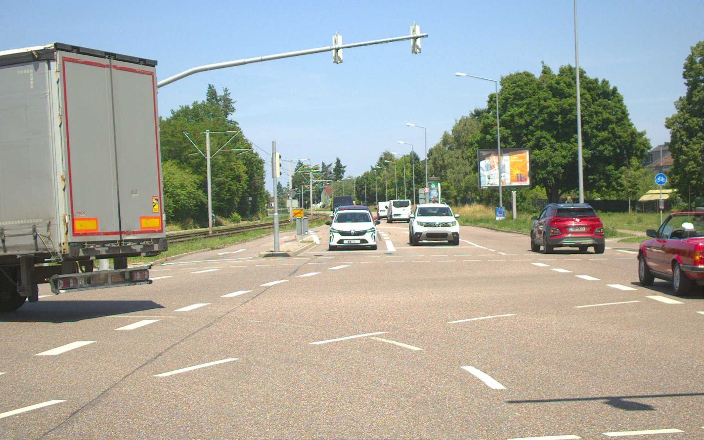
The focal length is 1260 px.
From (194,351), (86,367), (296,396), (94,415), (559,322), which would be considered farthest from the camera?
(559,322)

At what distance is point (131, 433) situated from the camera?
8.57 m

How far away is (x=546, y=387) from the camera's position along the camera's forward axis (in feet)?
34.4

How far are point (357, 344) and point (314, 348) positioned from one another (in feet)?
1.81

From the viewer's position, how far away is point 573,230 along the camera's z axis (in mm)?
37441

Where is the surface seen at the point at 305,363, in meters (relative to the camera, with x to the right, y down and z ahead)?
(-0.42, 1.42, 12.14)

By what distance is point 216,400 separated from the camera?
32.7 ft

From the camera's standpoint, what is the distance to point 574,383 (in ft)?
34.8

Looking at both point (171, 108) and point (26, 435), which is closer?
point (26, 435)

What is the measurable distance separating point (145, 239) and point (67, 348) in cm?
442

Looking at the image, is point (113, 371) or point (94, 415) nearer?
point (94, 415)

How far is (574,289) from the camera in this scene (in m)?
22.1

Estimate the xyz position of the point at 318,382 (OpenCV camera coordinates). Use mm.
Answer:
(-267, 1425, 10774)

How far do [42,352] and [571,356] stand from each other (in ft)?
18.7

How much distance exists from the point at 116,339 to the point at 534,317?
563cm

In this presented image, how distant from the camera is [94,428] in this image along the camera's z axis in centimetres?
877

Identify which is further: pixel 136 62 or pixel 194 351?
pixel 136 62

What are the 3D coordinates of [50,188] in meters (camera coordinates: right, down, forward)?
(-4.13, -0.37, 17.37)

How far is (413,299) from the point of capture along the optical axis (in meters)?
20.4

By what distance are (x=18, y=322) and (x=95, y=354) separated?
524 cm

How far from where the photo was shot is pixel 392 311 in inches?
719

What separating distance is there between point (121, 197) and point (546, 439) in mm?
10670

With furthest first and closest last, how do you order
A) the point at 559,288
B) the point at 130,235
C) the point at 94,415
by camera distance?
the point at 559,288
the point at 130,235
the point at 94,415
